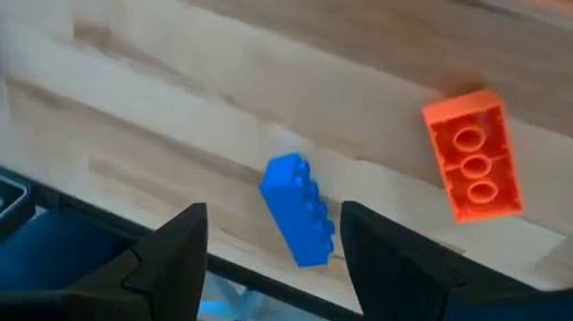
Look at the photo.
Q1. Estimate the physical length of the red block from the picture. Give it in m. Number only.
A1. 0.065

